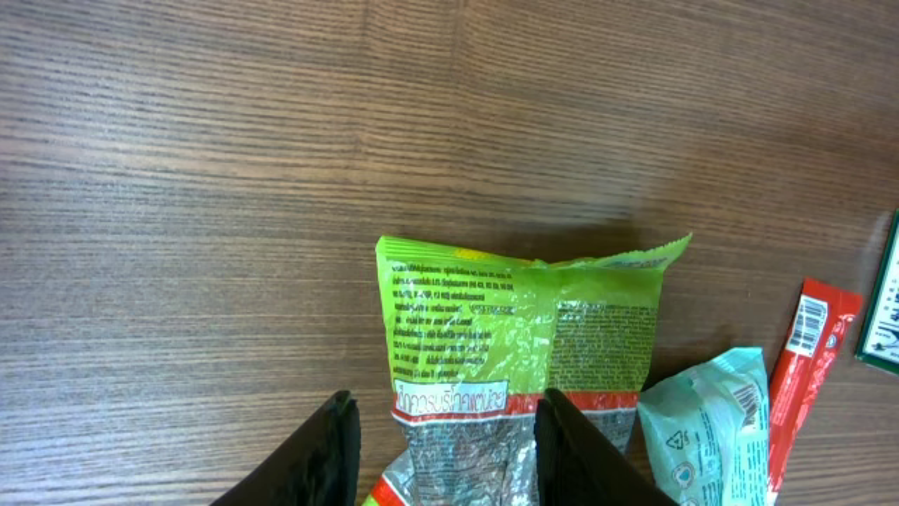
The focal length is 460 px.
Which half of the picture (left or right) would you mask so that the orange-red snack packet near [829, 308] disappears? Answer: right
Which way should the camera pan to bring the orange-red snack packet near [829, 308] to the centre of the view, left or right? Answer: right
Pulling a blind down over this picture from the top, which disappears first: the orange-red snack packet near [829, 308] or the green snack packet near [704, 408]? Answer: the orange-red snack packet
After a left-right mirror of this image, would the green snack packet near [704, 408] sit in the right or left half? Answer: left
